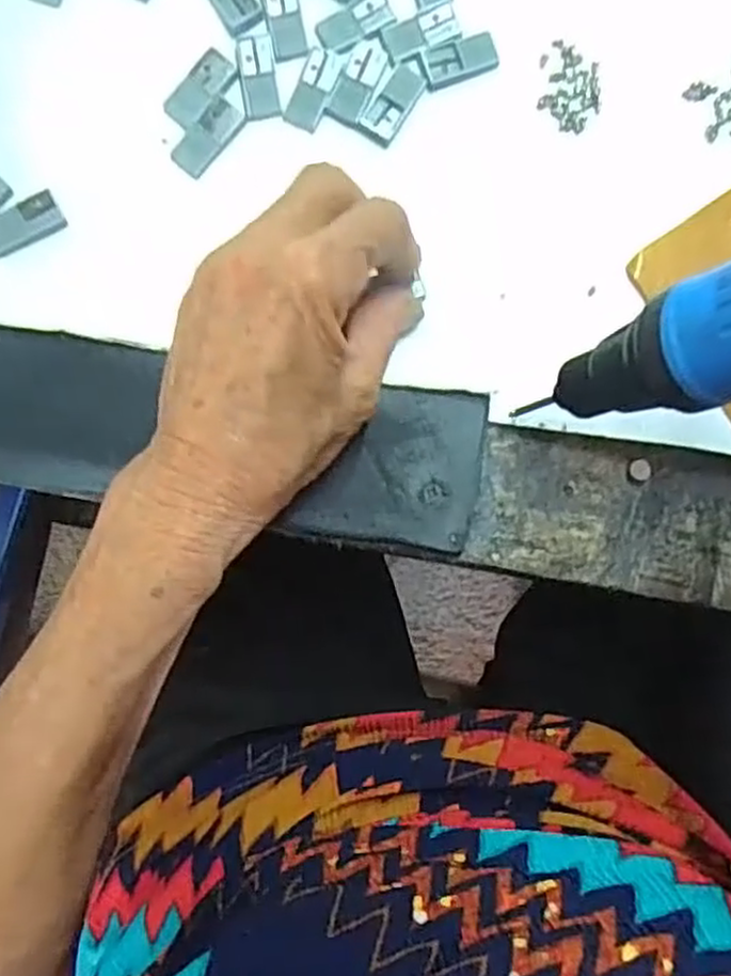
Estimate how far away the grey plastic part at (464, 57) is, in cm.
27.9
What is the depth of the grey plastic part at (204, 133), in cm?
27.2
